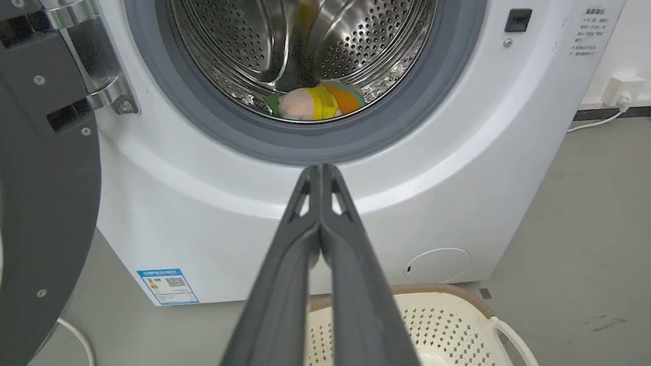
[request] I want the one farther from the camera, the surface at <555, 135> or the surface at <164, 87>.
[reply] the surface at <555, 135>
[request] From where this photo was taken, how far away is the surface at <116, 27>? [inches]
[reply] 11.0 in
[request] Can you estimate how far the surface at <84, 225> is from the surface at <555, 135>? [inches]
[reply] 21.0 in
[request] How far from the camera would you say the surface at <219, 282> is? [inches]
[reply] 21.0 in
